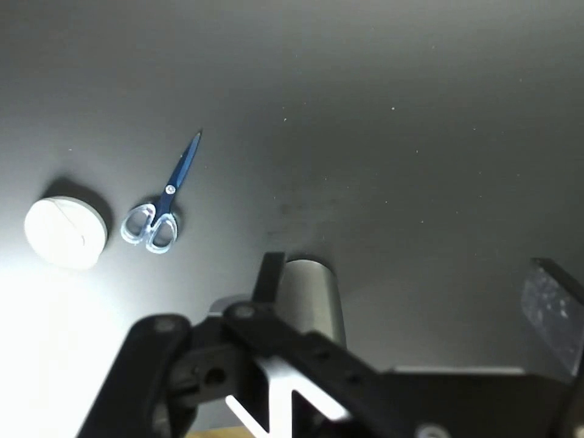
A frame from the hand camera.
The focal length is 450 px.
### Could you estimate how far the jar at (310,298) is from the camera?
0.530 m

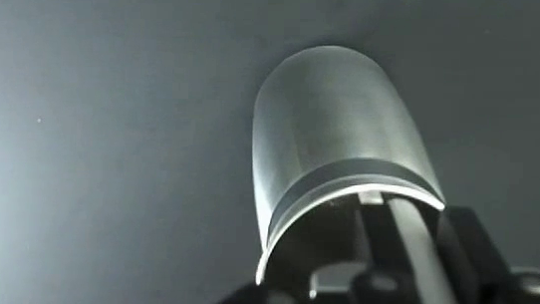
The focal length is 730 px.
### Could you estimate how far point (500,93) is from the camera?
0.483 m

